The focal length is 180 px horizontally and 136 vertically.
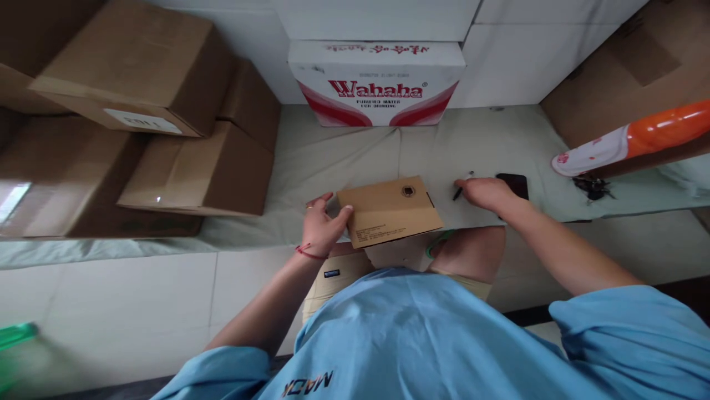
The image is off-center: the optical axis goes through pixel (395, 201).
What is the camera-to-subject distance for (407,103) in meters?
0.422

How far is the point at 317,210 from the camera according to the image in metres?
0.305

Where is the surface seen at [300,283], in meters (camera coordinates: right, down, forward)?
(-0.146, 0.168, 0.269)

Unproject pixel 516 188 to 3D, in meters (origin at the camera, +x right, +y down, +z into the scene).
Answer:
(0.323, -0.040, 0.470)

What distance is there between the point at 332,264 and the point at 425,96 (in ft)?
1.877

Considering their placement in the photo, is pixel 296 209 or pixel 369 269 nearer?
pixel 296 209

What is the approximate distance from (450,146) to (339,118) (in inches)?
12.45

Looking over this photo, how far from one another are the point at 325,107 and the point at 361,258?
527mm

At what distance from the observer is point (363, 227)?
1.153 ft

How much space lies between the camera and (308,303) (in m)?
0.418

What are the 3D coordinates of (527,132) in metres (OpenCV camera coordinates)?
(0.414, -0.283, 0.551)

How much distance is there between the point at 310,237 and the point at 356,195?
140 mm

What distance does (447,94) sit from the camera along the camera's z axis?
407 millimetres

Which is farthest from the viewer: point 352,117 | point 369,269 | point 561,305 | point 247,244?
point 369,269

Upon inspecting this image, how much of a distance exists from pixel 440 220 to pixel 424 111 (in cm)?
37.6

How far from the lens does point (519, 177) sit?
0.482 metres

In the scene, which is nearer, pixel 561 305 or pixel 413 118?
pixel 561 305

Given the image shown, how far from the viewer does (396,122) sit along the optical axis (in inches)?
19.20

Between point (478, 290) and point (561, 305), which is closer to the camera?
point (561, 305)

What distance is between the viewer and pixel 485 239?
0.439 metres

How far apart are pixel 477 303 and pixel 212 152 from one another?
531 millimetres

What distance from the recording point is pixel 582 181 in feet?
1.606

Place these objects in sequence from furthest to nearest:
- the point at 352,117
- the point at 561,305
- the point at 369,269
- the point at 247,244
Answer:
the point at 369,269
the point at 352,117
the point at 247,244
the point at 561,305
